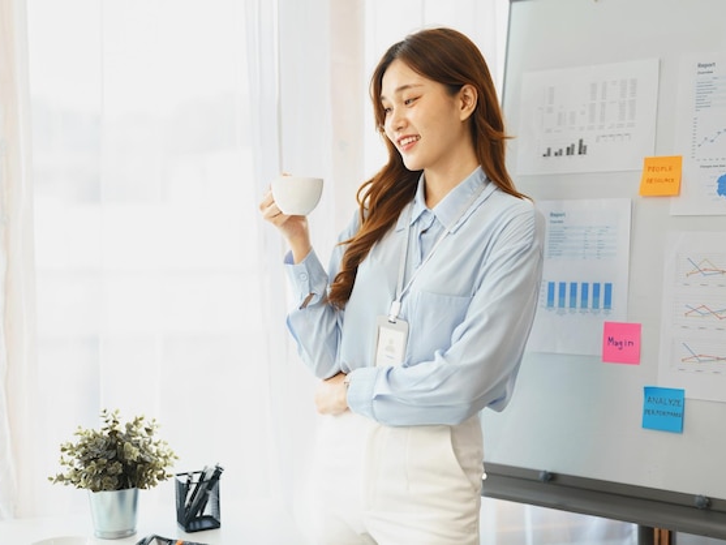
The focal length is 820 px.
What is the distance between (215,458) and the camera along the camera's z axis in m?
2.05

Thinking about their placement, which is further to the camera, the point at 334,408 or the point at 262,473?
the point at 262,473

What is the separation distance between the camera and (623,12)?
1.71 metres

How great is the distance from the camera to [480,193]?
1549 mm

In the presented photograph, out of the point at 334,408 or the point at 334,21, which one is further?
the point at 334,21

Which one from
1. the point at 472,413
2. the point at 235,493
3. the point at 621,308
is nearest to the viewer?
the point at 472,413

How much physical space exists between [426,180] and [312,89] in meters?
0.53

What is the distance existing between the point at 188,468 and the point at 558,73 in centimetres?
127

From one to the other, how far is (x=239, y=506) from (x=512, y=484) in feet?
1.94

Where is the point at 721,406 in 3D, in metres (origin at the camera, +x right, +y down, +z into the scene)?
(0.69, 0.26, 1.58)

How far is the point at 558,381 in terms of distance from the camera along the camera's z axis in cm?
177

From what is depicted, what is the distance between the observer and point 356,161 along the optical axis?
211 centimetres

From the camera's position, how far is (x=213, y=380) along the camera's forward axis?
6.65ft

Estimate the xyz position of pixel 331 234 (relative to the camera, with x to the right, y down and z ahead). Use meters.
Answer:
(-0.08, -0.10, 2.06)

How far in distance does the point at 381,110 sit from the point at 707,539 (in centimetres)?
116

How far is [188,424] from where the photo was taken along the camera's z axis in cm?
202

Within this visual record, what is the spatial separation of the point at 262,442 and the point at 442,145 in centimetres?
93

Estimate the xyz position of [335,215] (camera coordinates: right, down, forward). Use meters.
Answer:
(-0.07, -0.14, 2.07)

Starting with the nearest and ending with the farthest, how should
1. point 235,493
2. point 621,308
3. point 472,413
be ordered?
point 472,413 < point 621,308 < point 235,493

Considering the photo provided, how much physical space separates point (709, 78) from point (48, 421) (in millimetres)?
1615

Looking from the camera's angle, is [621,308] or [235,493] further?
[235,493]

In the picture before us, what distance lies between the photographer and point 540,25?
1.82 metres

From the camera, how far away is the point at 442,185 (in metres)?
1.59
